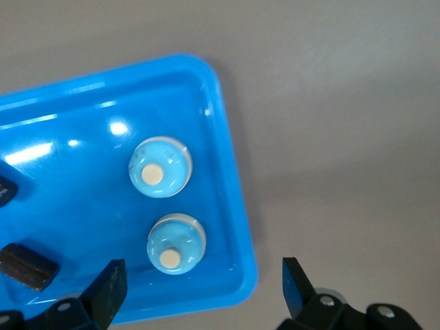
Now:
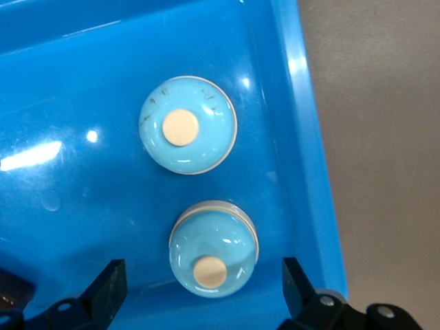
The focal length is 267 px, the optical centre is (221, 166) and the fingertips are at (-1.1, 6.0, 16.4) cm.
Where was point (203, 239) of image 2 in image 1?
[167, 238]
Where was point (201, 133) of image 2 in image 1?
[165, 176]
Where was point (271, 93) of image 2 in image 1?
[210, 145]
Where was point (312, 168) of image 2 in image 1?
[232, 194]
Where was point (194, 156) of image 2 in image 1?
[162, 189]
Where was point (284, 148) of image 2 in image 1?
[219, 180]
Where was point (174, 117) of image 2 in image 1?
[148, 168]
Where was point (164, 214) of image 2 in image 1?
[146, 221]
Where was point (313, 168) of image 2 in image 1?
[232, 194]
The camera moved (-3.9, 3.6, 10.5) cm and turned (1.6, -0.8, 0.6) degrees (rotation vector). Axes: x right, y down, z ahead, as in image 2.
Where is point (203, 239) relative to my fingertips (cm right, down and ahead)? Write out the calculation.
Match in image 1: (167, 238)
Lens distortion: small
Without the rotation = (167, 238) rotated by (-1.6, 0.8, -0.6) degrees = (171, 246)
Parallax in x = 171 - 203 = -32 px
Pixels from centre = 171 - 221 = -50 px
Depth = (focal length * move right - pixels from centre * move ahead) / parallax = (267 * (-3.9) - (-50) * 10.5) / (-32) = (-1041.3 - (-525)) / (-32) = -516.3 / (-32) = 16.1 cm
Right of the camera = (x - centre x) * depth / focal length = (203 - 221) * 16.1 / 267 = -1.1 cm
Down from the camera = (y - centre y) * depth / focal length = (239 - 166) * 16.1 / 267 = 4.4 cm
Offset = (right, down, depth) - fingertips = (-1.1, 4.4, 16.1) - (-1.1, 6.0, 16.4) = (0.0, -1.6, -0.3) cm
Would the fingertips close on that exact spot? maybe
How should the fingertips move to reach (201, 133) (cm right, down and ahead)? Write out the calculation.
Match in image 1: (165, 176)
Lens distortion: small
Without the rotation = (165, 176) rotated by (-1.6, 0.8, -0.6) degrees = (169, 184)
Parallax in y = 184 - 133 = 51 px
Pixels from centre = 184 - 166 = 18 px
Depth = (focal length * move down - pixels from centre * move ahead) / parallax = (267 * 3.6 - 18 * 10.5) / 51 = (961.2 - 189) / 51 = 772.2 / 51 = 15.1 cm
Right of the camera = (x - centre x) * depth / focal length = (201 - 221) * 15.1 / 267 = -1.1 cm
Down from the camera = (y - centre y) * depth / focal length = (133 - 166) * 15.1 / 267 = -1.9 cm
Offset = (right, down, depth) - fingertips = (-1.1, -1.9, 15.1) - (-1.1, 6.0, 16.4) = (0.0, -7.9, -1.3) cm
Would the fingertips close on that exact spot? no
